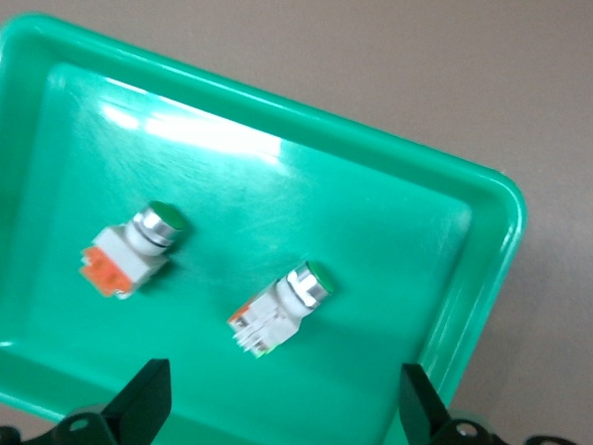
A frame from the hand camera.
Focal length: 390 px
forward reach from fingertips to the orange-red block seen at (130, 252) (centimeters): 7.9
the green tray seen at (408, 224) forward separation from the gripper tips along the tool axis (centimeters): 9.8
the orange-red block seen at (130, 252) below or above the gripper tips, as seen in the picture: above
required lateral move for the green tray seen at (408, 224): right
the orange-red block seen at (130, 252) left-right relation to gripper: left
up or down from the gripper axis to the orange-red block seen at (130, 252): up
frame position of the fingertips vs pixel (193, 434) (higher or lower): higher
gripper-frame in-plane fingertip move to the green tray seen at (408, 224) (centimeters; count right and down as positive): [7.4, -6.3]
